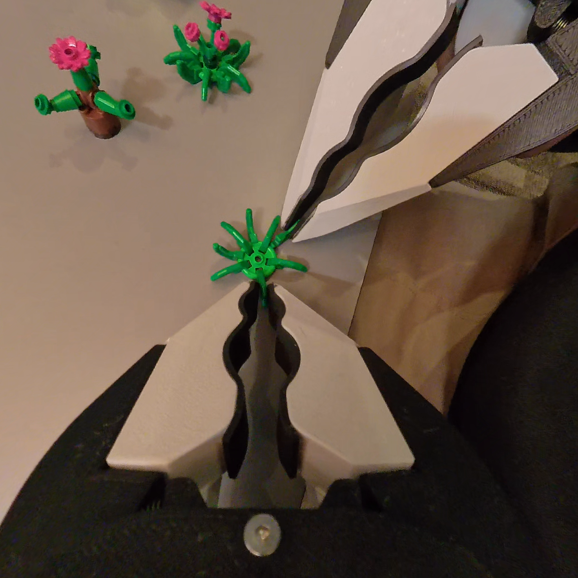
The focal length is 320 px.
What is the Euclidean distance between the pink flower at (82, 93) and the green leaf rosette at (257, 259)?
Straight line: 105 mm.
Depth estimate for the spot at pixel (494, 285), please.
Roughly 217 mm from the viewpoint.
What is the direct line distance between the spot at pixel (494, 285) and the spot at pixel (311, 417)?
The distance is about 195 mm.
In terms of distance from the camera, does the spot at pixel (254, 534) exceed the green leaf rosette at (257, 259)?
No
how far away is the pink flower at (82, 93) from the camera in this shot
142 mm, roughly.
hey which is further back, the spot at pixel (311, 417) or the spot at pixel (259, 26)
It would be the spot at pixel (259, 26).
